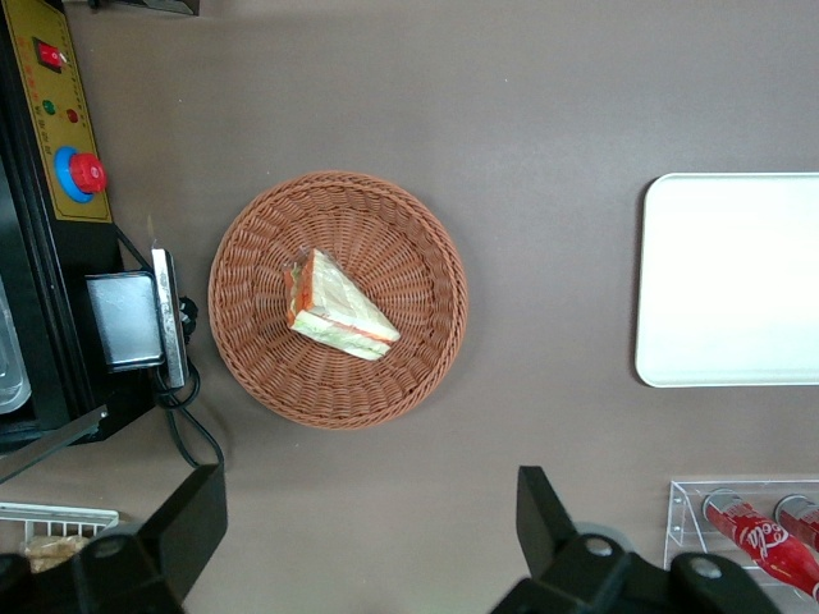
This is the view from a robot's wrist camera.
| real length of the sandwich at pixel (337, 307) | 14cm. |
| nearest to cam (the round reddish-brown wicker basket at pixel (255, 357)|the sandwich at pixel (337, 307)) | The sandwich. |
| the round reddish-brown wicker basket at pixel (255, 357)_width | 29cm. |
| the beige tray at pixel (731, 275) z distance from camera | 62cm. |
